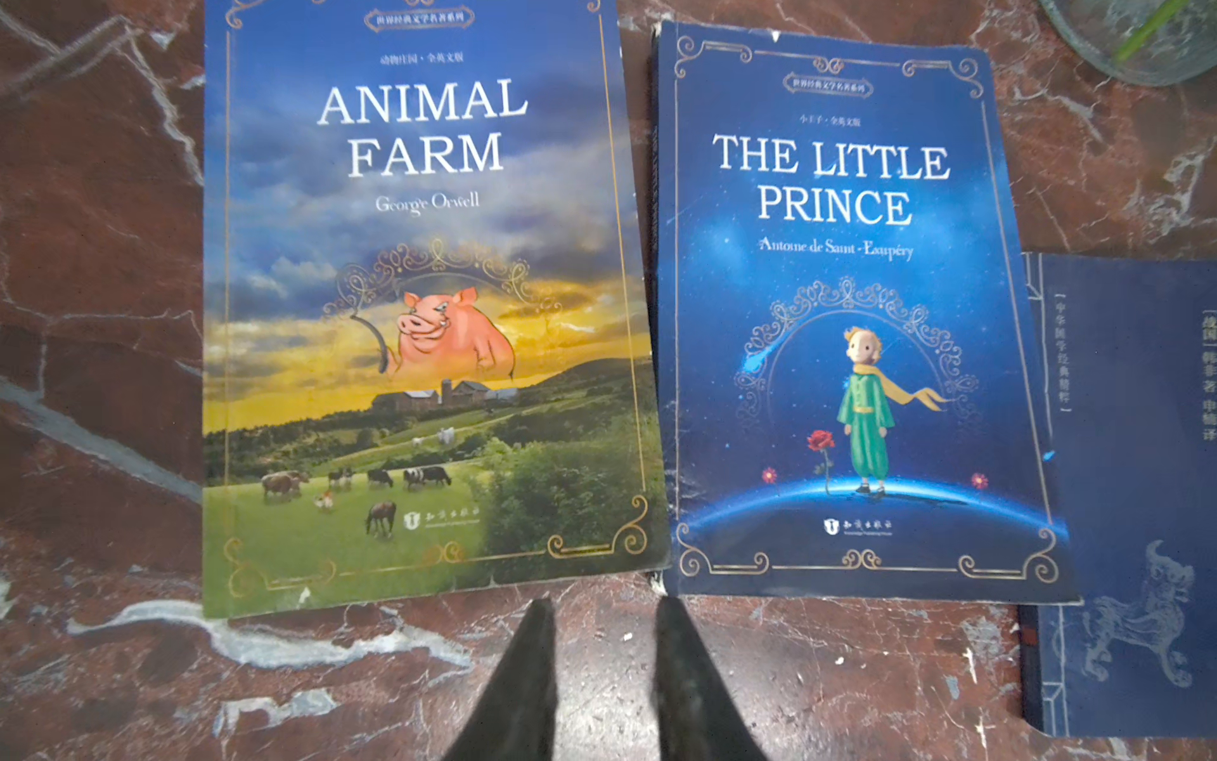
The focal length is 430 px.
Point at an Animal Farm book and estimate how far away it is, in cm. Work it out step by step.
Location: (433, 426)
Edges: (205, 308), (646, 308)
Apparent span = 646 − 205 = 441 px
Real span ≈ 14.9 cm
Distance from the camera = focal length × real span ÷ apparent span = 430 × 14.9 ÷ 441 = 14.5 cm
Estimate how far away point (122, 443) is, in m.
0.144
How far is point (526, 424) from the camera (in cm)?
14.5
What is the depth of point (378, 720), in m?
0.145
